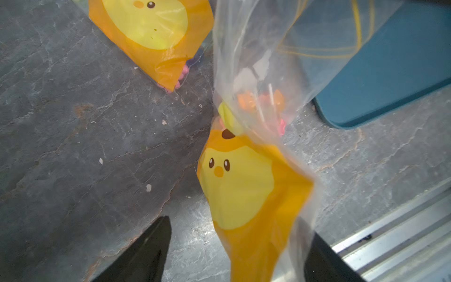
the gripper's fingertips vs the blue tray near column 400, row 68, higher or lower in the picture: lower
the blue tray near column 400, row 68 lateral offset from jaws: 240 mm to the right
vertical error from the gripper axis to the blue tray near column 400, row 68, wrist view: 69 mm up
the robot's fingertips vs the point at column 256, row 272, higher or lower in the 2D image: higher
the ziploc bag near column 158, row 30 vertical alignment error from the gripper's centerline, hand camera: 105 mm up
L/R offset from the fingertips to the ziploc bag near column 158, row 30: 67 mm to the left
